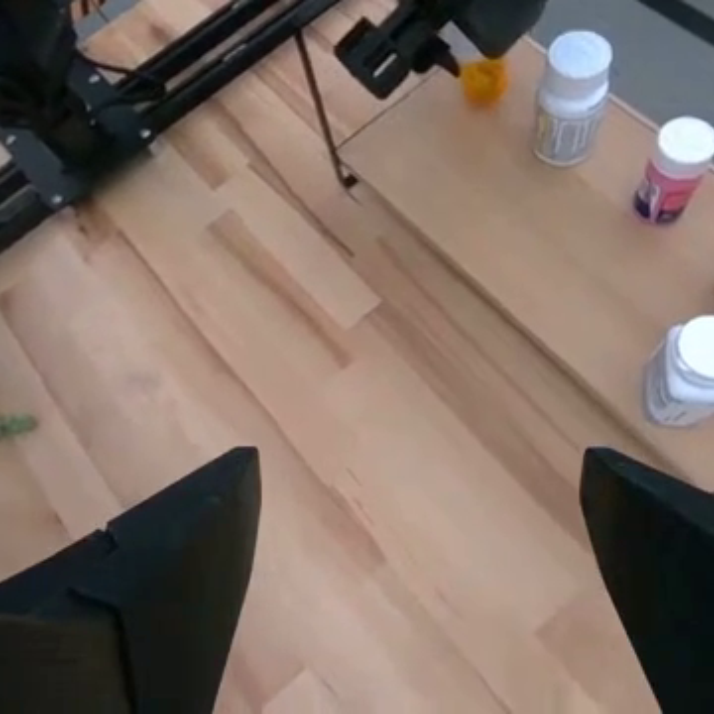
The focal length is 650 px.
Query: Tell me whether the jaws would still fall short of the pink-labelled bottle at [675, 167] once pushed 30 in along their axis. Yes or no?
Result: No.
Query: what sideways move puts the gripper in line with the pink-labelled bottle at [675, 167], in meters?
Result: Right 0.195 m.
